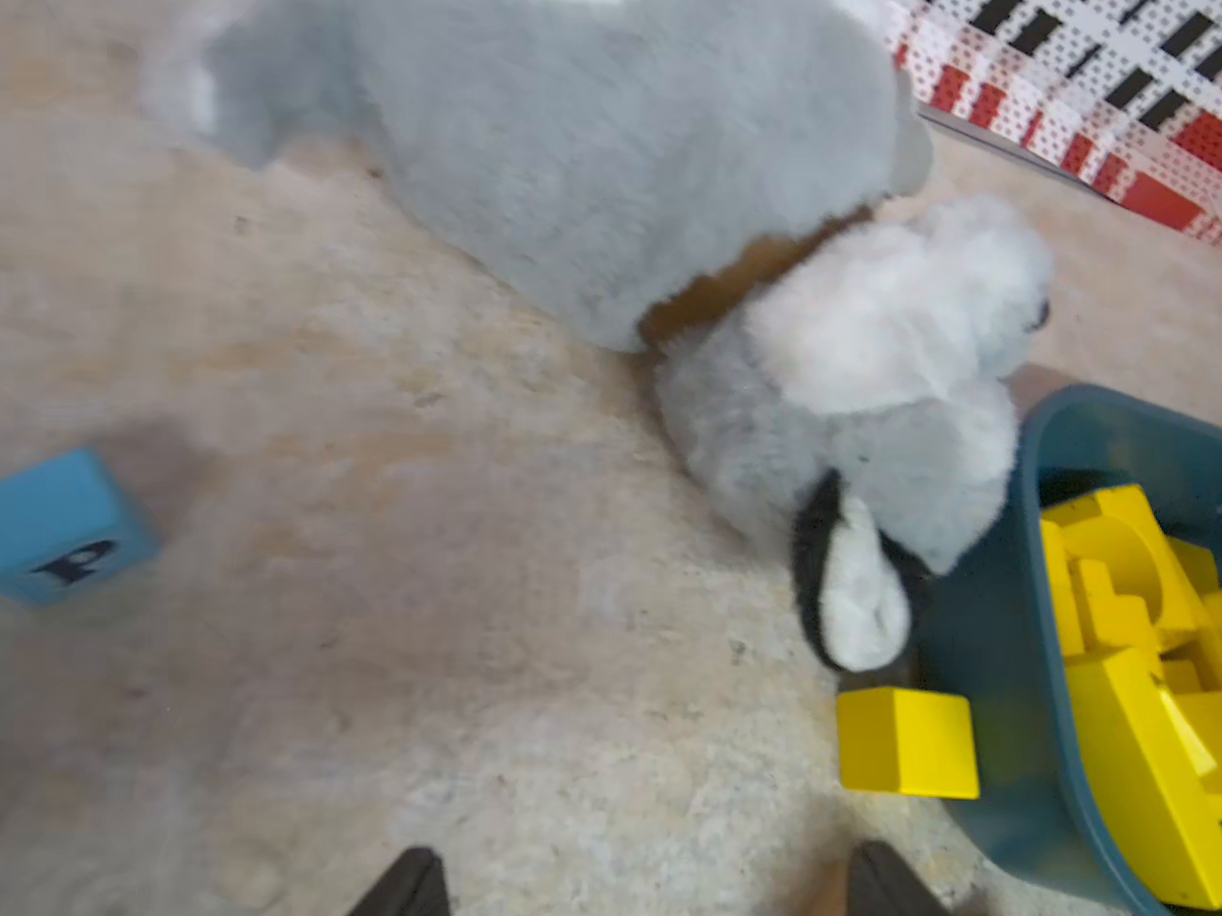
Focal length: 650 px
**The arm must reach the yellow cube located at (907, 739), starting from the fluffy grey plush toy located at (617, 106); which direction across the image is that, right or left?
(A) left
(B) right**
B

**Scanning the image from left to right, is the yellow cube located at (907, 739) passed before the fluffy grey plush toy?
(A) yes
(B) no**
B

